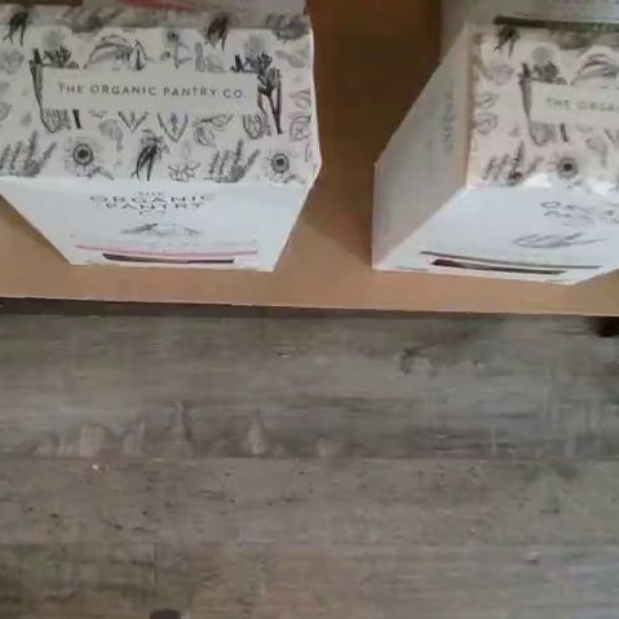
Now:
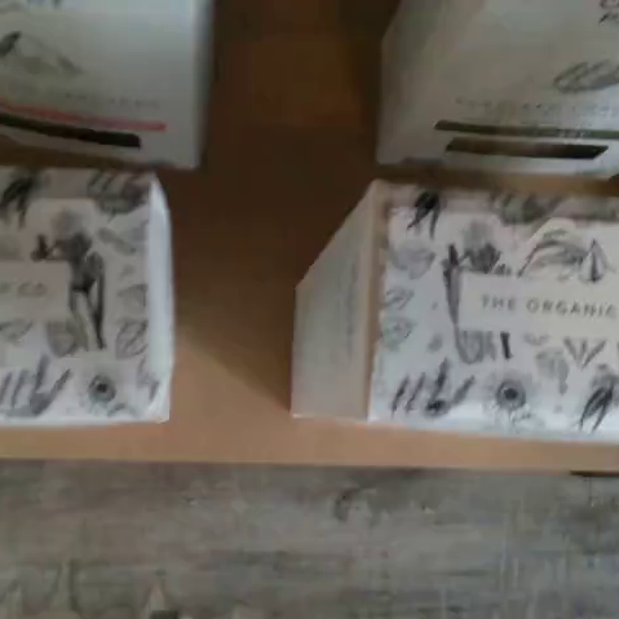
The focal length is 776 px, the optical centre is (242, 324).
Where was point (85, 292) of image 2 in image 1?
[268, 95]
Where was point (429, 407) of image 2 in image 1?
[510, 177]
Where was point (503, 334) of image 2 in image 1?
[561, 124]
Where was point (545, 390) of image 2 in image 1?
[592, 165]
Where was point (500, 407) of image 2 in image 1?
[560, 177]
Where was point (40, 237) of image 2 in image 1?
[236, 56]
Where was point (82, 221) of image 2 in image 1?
[264, 45]
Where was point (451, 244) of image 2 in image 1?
[524, 62]
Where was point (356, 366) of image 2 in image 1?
[452, 159]
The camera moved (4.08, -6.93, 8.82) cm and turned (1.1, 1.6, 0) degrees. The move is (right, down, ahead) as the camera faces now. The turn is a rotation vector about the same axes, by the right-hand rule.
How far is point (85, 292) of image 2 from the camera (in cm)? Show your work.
Same point in image 1: (268, 95)
Lens distortion: small
With the camera's turn undone = (268, 95) rotated by (-1.1, -1.6, 0) degrees = (246, 111)
Parallax in y = 111 - 292 = -181 px
Pixels from centre = 111 - 324 = -213 px
Depth = (focal length * move down - pixels from centre * move ahead) / parallax = (776 * (-6.93) - (-213) * 8.82) / (-181) = (-5377.68 - (-1878.66)) / (-181) = -3499.02 / (-181) = 19.3 cm
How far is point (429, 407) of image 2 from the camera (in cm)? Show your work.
Same point in image 1: (510, 177)
Lens distortion: small
With the camera's turn undone = (510, 177) rotated by (-1.1, -1.6, 0) degrees = (485, 194)
Parallax in y = 194 - 407 = -213 px
Pixels from centre = 194 - 324 = -130 px
Depth = (focal length * move down - pixels from centre * move ahead) / parallax = (776 * (-6.93) - (-130) * 8.82) / (-213) = (-5377.68 - (-1146.6)) / (-213) = -4231.08 / (-213) = 19.9 cm
